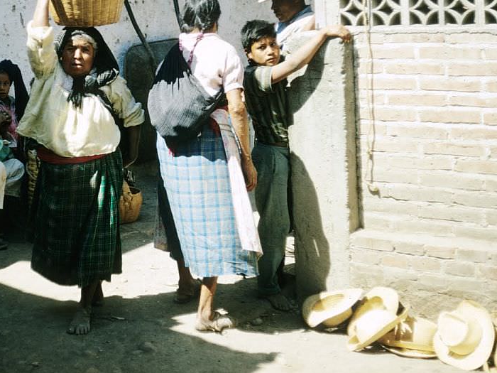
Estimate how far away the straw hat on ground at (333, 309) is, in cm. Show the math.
Endpoints: (302, 305), (361, 298)
True size ~ 35.4 cm
Size in the image = sqrt((361 - 302)**2 + (305 - 298)**2) = 59 px
Focal length ~ 780 px
Depth = focal length * true size / size in the image = 780 * 35.4 / 59 = 468.0 cm
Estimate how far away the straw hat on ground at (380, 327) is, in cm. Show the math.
Endpoints: (348, 341), (407, 310)
True size ~ 36.9 cm
Size in the image = sqrt((407 - 348)**2 + (341 - 310)**2) = 67 px
Depth = focal length * true size / size in the image = 780 * 36.9 / 67 = 429.6 cm
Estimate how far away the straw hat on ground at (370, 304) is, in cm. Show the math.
Endpoints: (349, 323), (400, 302)
True size ~ 32.2 cm
Size in the image = sqrt((400 - 349)**2 + (323 - 302)**2) = 55 px
Depth = focal length * true size / size in the image = 780 * 32.2 / 55 = 456.7 cm
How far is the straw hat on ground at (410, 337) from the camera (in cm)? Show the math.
Endpoints: (378, 341), (433, 341)
True size ~ 30.5 cm
Size in the image = 433 - 378 = 55 px
Depth = focal length * true size / size in the image = 780 * 30.5 / 55 = 432.5 cm
